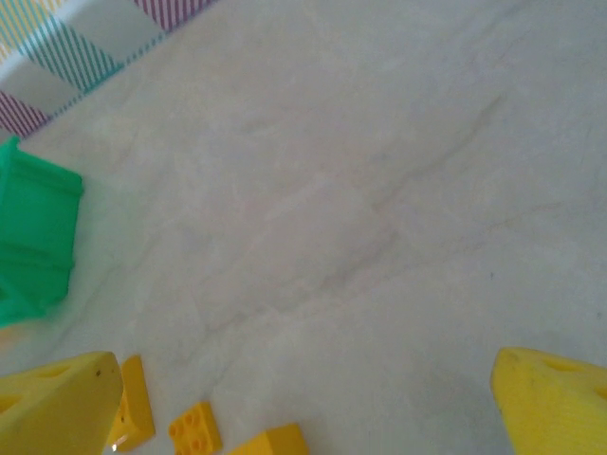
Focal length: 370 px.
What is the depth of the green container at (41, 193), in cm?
38.9
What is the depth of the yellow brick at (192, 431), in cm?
25.5
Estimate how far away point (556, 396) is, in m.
0.071
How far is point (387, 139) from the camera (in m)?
0.239
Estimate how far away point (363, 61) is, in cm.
26.8
